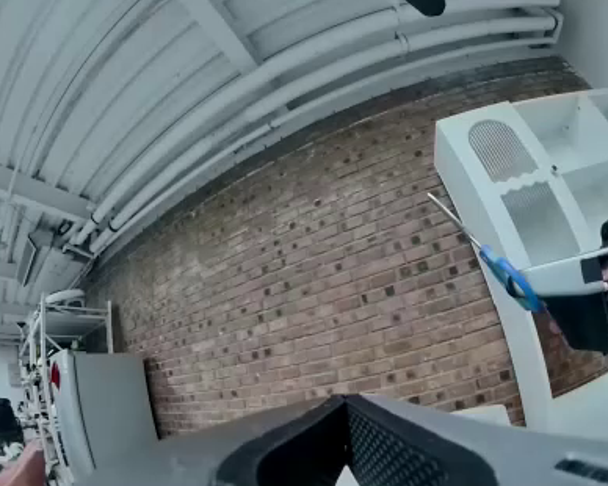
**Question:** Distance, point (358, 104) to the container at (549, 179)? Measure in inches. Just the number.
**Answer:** 44.3

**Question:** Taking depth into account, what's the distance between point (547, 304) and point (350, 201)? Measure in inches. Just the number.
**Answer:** 41.2

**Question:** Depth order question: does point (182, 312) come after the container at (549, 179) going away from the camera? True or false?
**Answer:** true

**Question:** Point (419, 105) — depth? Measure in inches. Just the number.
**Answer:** 45.8

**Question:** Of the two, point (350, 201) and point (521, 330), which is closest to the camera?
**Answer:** point (521, 330)

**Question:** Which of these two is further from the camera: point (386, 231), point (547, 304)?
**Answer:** point (386, 231)

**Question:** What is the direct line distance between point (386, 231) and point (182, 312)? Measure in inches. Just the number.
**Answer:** 52.9

